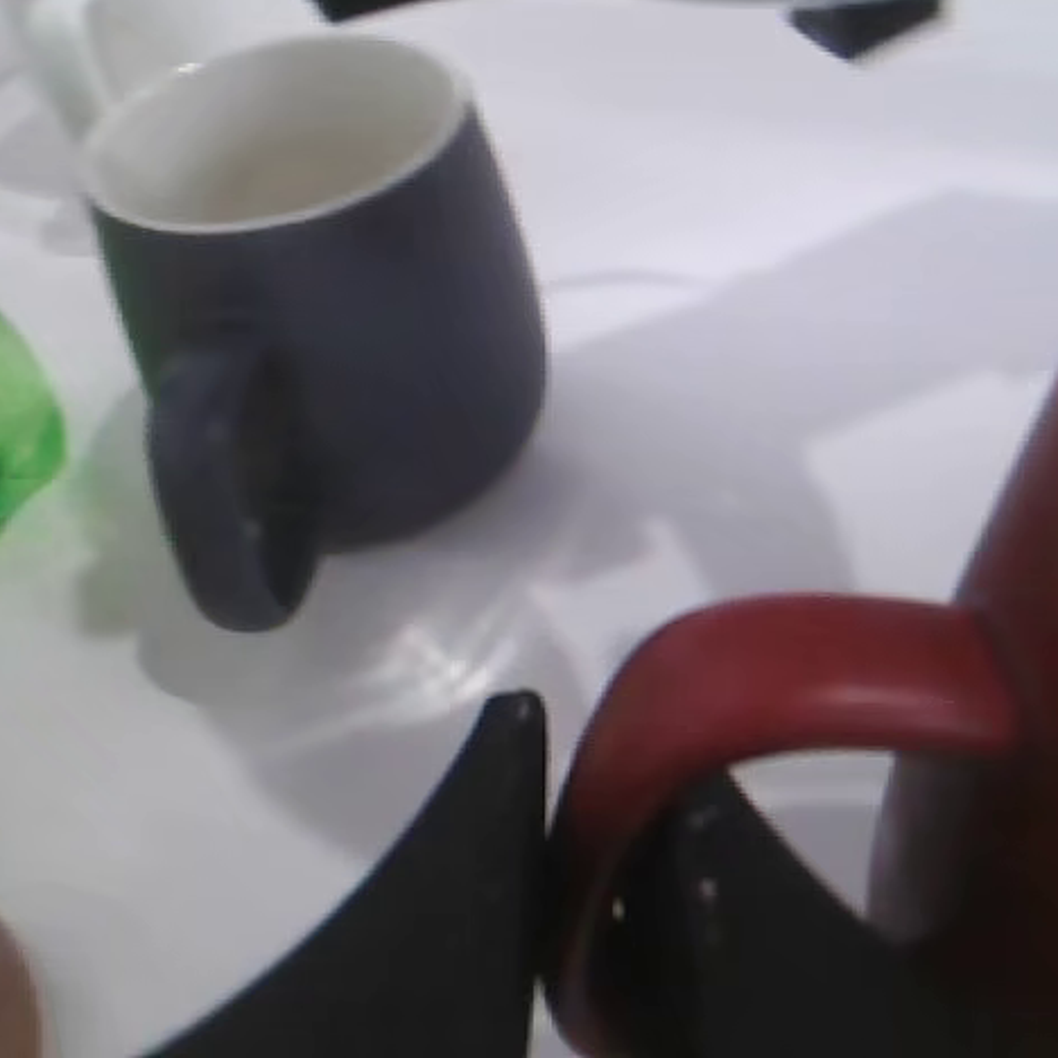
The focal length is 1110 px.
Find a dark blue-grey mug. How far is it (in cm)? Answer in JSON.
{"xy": [322, 313], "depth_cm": 19.9}
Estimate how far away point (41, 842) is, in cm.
20.5
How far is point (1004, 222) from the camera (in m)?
0.300
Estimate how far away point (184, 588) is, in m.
0.244
